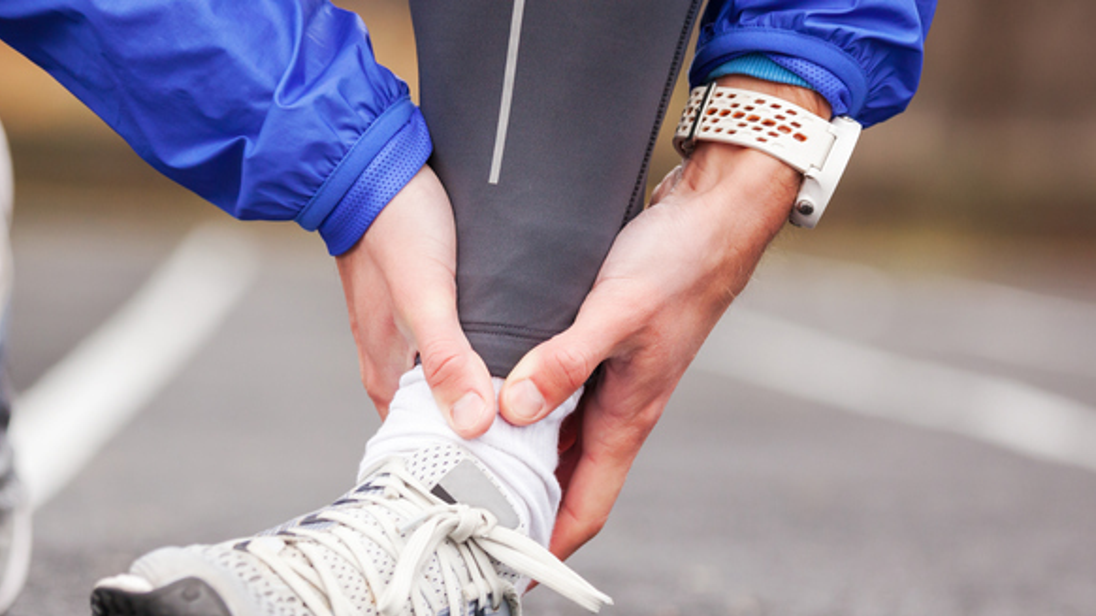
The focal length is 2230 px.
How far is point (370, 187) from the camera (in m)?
0.845
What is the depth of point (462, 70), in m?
0.871
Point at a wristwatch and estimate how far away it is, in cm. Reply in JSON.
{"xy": [773, 138], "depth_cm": 86.8}
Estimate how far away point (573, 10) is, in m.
0.859
